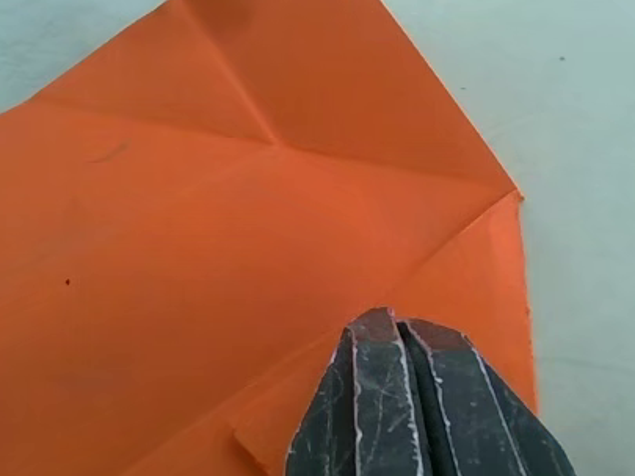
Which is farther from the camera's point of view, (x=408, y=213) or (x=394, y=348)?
(x=408, y=213)

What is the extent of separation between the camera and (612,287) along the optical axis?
121mm

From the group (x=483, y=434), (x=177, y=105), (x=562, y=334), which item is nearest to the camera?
(x=483, y=434)

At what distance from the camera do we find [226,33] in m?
0.17

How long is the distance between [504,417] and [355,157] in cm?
8.8

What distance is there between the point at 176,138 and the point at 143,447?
0.257ft

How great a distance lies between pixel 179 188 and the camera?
0.14 m

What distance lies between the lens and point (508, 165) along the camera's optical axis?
14.5 centimetres

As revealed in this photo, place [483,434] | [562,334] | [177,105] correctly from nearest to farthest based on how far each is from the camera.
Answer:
[483,434] → [562,334] → [177,105]

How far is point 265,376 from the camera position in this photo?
109 millimetres

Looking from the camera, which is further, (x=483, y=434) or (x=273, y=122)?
(x=273, y=122)

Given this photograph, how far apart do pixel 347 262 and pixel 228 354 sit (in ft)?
0.10

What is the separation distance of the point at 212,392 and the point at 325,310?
0.084ft

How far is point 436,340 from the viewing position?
0.256ft

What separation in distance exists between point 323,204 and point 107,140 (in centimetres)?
5.9

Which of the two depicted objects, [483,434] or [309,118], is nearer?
[483,434]

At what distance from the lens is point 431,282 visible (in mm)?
117

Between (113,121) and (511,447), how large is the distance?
0.13 meters

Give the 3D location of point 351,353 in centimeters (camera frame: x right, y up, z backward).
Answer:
(0.4, -1.5, -7.7)

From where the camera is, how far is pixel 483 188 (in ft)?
0.44

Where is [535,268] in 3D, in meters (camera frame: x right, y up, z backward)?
(0.046, -0.006, -0.126)

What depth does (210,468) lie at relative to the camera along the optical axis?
0.10 m

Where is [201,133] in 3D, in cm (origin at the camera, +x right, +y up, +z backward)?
(-2.8, 2.5, -15.3)
